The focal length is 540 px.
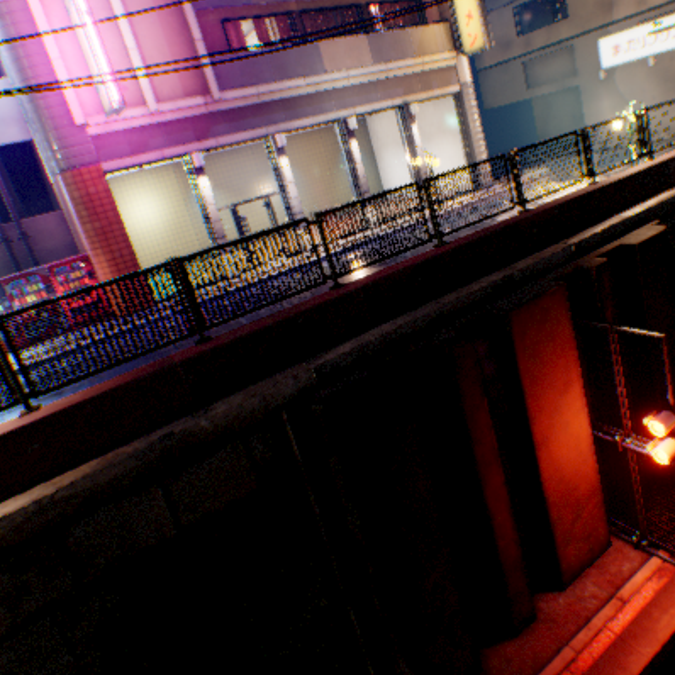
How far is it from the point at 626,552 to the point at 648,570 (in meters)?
0.62

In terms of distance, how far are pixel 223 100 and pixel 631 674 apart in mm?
17629

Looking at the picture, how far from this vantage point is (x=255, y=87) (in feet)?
57.6

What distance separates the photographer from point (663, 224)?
1201cm

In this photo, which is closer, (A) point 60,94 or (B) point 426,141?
(A) point 60,94

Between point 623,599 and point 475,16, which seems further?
point 475,16

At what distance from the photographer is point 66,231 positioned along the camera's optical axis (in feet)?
67.9

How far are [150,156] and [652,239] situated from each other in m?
14.2

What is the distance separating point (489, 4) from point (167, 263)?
102 feet

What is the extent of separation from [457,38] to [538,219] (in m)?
13.9

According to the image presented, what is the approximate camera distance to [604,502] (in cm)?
1174

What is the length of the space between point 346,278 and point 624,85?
20.6 m

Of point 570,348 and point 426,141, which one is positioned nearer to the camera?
point 570,348

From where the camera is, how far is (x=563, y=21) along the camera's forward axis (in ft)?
86.1

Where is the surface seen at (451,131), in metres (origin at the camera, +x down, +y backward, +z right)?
(-9.15, -22.72, 5.11)

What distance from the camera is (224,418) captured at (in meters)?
7.80

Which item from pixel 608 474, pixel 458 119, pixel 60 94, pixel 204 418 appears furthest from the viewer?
pixel 458 119

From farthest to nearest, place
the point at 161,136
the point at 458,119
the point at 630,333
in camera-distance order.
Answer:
1. the point at 458,119
2. the point at 161,136
3. the point at 630,333

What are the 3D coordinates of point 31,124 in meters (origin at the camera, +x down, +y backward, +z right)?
(-6.93, -18.02, -9.68)

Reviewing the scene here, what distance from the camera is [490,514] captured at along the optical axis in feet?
31.5

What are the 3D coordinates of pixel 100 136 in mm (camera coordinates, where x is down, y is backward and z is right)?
(-5932, -16147, -6774)

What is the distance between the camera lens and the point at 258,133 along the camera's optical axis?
18.1 metres

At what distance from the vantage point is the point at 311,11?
63.4 feet
